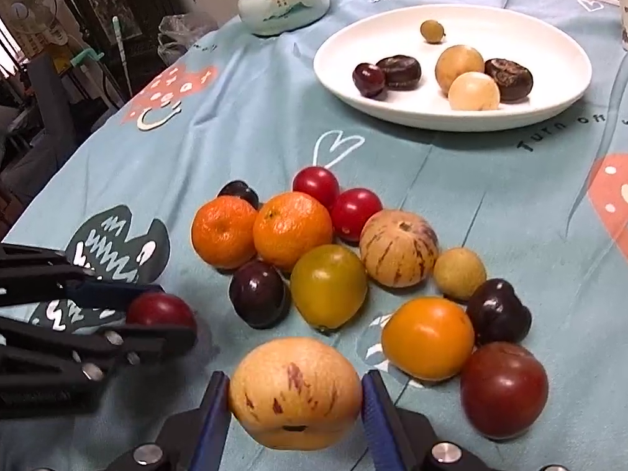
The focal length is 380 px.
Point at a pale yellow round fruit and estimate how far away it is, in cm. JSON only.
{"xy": [295, 393], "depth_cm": 10.0}
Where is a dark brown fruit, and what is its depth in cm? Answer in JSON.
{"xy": [402, 71], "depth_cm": 27.3}
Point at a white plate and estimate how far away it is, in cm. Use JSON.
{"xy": [560, 68], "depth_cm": 24.2}
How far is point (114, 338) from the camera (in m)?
0.147
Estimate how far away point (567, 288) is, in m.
0.166
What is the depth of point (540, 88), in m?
0.245
